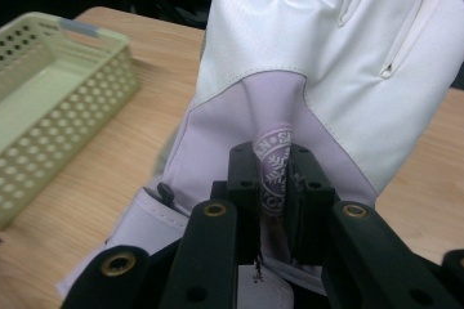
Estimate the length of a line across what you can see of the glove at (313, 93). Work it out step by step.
Physical span ~ 10.0 cm
Edge pixels: (208, 31), (410, 150)
Span in pixels = sqrt((410 - 208)**2 + (150 - 31)**2) = 234 px
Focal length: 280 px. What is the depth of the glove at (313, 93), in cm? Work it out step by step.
Distance = focal length * physical span / span in pixels = 280 * 10.0 / 234 = 12.0 cm
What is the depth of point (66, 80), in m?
0.47
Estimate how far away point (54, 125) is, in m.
0.33
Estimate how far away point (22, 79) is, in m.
0.46
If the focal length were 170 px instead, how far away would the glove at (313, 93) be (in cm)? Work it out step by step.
Distance = focal length * physical span / span in pixels = 170 * 10.0 / 234 = 7.3 cm
